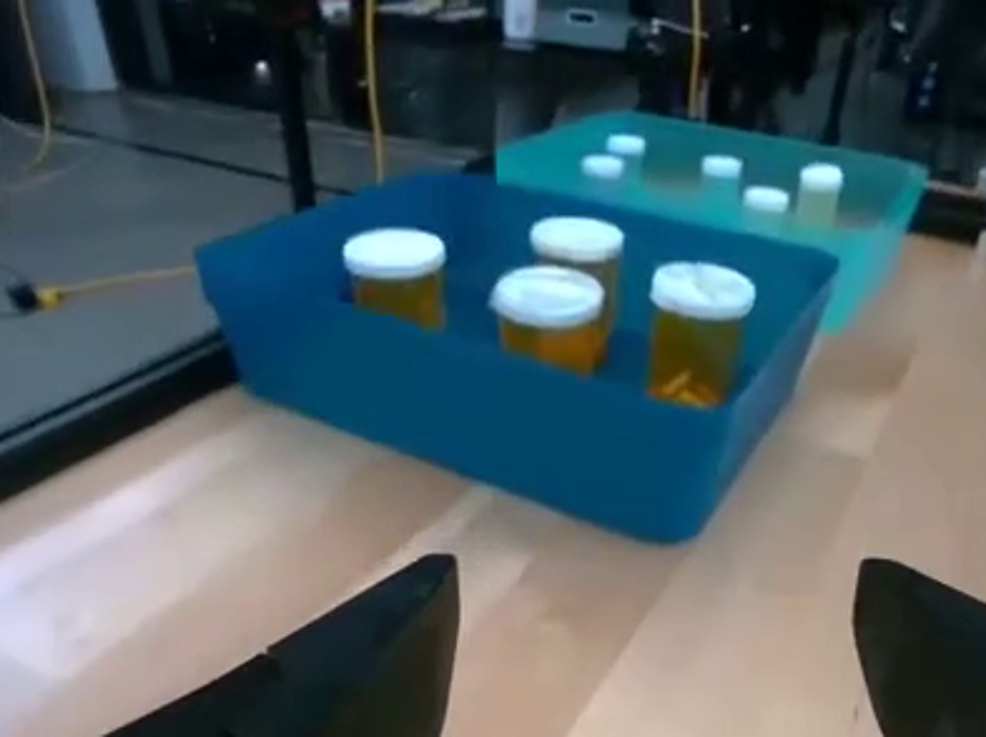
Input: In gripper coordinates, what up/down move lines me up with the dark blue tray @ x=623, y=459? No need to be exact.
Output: It's 0.05 metres down in the gripper's frame.
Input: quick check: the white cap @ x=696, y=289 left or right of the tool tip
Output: Hmm, right.
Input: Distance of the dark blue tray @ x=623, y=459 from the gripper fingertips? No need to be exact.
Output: approx 0.19 metres
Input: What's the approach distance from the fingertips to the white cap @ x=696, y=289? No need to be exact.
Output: The white cap @ x=696, y=289 is 0.26 metres ahead.
